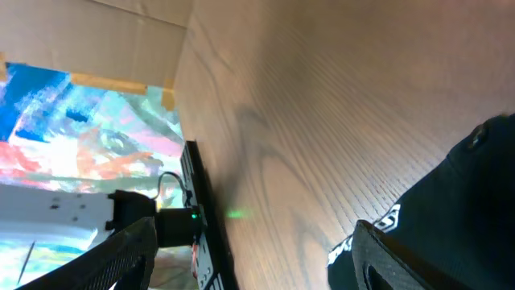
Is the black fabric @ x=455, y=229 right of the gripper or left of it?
Right
